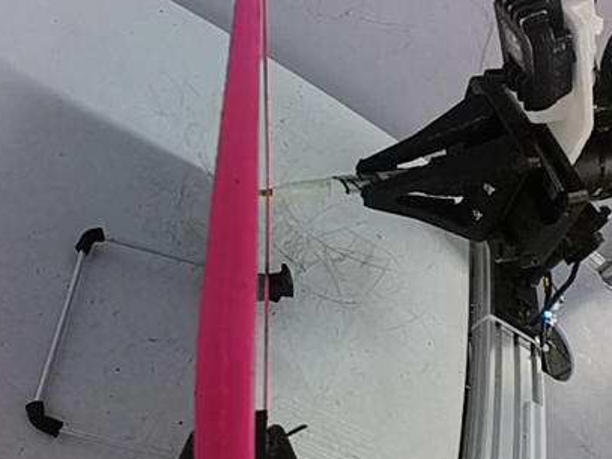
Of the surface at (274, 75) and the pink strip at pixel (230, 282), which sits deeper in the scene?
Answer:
The surface at (274, 75)
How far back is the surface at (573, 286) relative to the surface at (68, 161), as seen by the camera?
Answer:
Roughly 13.0 inches
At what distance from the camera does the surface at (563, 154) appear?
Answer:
Roughly 9.3 inches
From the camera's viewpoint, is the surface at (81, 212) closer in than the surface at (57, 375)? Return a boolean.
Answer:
False
